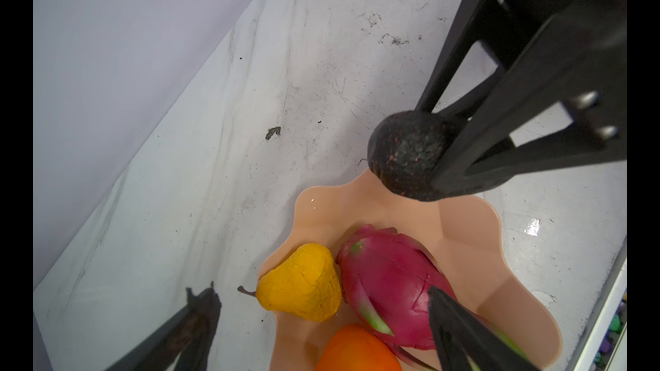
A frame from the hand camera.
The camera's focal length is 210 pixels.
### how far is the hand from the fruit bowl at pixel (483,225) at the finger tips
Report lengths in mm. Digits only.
174

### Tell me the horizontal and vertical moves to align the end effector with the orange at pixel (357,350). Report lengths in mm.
right by 28 and down by 106

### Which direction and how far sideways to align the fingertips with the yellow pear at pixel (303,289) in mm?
left by 19

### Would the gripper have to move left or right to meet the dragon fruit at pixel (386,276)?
right

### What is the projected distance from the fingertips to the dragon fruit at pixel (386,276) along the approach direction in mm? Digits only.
62

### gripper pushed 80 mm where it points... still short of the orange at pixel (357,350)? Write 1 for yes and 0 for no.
0

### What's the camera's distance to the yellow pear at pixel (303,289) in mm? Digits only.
195

